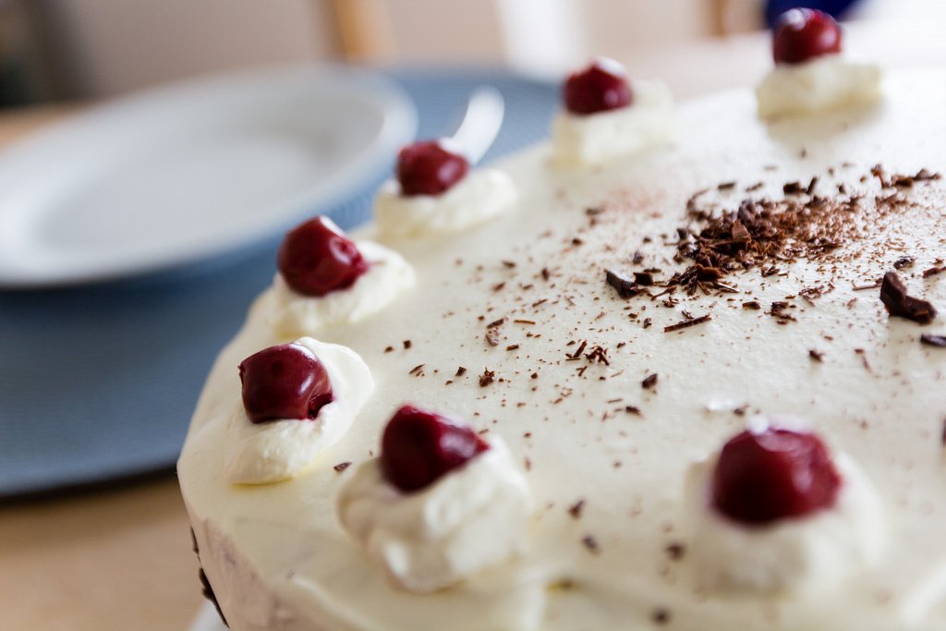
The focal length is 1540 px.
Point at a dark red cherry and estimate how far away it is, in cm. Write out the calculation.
Position in the image: (774, 477)
Edge pixels: (712, 482), (836, 470)
Apparent span = √((836 - 712)² + (482 - 470)²) = 125 px
Physical span ≈ 2.0 cm
Distance from the camera = focal length × physical span / apparent span = 1540 × 2.0 / 125 = 24.6 cm
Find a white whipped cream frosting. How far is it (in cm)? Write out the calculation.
Position in the image: (785, 539)
Edge pixels: (691, 546), (883, 533)
Apparent span = √((883 - 691)² + (546 - 533)²) = 192 px
Physical span ≈ 3.1 cm
Distance from the camera = focal length × physical span / apparent span = 1540 × 3.1 / 192 = 24.9 cm
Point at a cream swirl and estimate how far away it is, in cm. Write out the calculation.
Position in the image: (440, 519)
Edge pixels: (349, 533), (530, 506)
Apparent span = √((530 - 349)² + (533 - 506)²) = 183 px
Physical span ≈ 3.2 cm
Distance from the camera = focal length × physical span / apparent span = 1540 × 3.2 / 183 = 26.9 cm
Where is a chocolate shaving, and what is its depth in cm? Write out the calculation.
Position in the image: (904, 301)
Edge pixels: (881, 283), (930, 321)
Apparent span = √((930 - 881)² + (321 - 283)²) = 62 px
Physical span ≈ 1.2 cm
Distance from the camera = focal length × physical span / apparent span = 1540 × 1.2 / 62 = 29.8 cm
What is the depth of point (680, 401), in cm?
29.4
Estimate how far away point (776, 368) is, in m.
0.296
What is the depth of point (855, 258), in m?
0.327
